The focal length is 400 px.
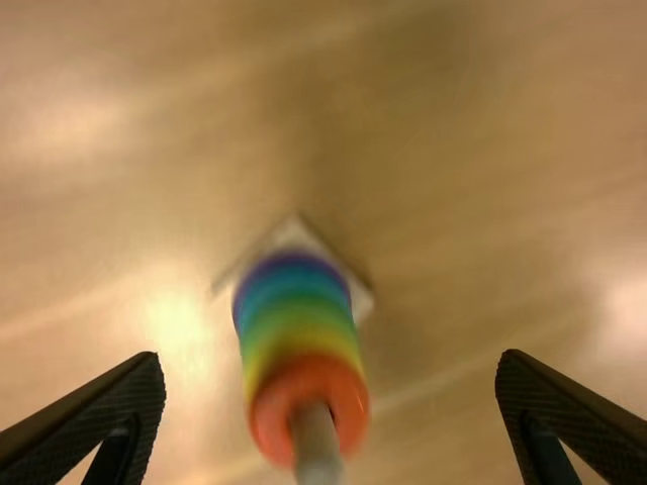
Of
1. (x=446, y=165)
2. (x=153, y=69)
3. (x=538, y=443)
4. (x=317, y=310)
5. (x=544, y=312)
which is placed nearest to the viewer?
(x=538, y=443)

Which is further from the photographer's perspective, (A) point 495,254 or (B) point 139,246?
(A) point 495,254

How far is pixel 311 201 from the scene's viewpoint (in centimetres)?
28.1

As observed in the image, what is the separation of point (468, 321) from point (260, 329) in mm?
199

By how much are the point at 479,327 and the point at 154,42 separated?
12.26 inches

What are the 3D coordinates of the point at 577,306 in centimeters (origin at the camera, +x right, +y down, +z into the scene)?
(20.8, 5.5, 32.5)

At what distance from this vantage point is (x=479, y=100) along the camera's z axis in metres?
0.29

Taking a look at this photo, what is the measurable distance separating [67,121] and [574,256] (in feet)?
1.26

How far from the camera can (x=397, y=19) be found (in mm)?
270

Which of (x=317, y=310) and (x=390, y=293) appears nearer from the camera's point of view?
(x=317, y=310)

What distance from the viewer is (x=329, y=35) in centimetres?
26.5

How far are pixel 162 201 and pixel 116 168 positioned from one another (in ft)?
0.12

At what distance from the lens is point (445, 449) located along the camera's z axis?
0.33 metres

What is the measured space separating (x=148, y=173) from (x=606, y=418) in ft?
0.88

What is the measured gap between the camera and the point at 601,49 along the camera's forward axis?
29.5cm

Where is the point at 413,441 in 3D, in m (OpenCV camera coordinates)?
(0.071, 0.165, 0.322)

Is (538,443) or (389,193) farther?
(389,193)

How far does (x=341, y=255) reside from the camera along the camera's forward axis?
0.951ft

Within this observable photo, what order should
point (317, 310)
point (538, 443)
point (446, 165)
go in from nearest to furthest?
point (538, 443), point (317, 310), point (446, 165)

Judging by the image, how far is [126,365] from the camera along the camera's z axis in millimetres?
78

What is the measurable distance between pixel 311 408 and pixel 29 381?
0.25 m

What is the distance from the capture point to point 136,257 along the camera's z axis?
270 millimetres

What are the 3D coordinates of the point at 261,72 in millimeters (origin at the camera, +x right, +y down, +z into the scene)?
(-44, -112, 263)
